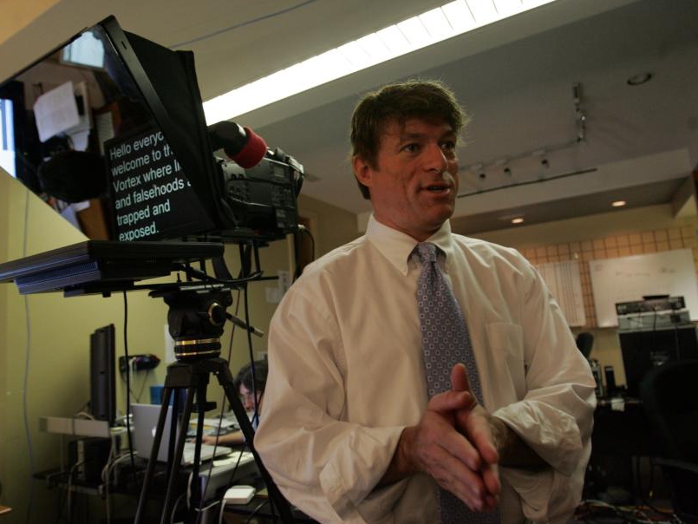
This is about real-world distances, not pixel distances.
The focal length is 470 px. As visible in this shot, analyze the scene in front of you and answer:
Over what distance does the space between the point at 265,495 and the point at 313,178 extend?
3.52m

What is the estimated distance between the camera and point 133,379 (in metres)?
2.96

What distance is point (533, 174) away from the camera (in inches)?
209

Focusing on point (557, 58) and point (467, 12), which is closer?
point (467, 12)

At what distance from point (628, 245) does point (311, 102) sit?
5.39m

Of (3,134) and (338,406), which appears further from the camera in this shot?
(3,134)

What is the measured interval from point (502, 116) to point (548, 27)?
4.99 ft

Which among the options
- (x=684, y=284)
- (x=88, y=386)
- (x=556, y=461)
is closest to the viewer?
(x=556, y=461)

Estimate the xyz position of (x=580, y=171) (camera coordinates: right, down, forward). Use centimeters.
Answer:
(249, -98, 522)

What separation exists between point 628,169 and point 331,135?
335 cm

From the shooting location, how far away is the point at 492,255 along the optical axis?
1207mm

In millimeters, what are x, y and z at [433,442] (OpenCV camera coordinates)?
(127, 274, 723)

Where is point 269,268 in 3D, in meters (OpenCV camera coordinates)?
(-0.80, 0.06, 4.67)

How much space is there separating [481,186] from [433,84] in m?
4.56

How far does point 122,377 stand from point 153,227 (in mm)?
2068

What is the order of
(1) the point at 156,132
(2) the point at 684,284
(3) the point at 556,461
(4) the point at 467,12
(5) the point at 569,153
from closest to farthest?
1. (3) the point at 556,461
2. (1) the point at 156,132
3. (4) the point at 467,12
4. (5) the point at 569,153
5. (2) the point at 684,284

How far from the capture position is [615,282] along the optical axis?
644cm

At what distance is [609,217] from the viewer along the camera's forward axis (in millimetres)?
6571

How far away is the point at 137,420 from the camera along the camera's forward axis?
205 cm

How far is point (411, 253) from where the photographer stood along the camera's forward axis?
111 centimetres

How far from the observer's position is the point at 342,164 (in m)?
4.41

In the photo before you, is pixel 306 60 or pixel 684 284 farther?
pixel 684 284

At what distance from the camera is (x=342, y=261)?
1.12 meters
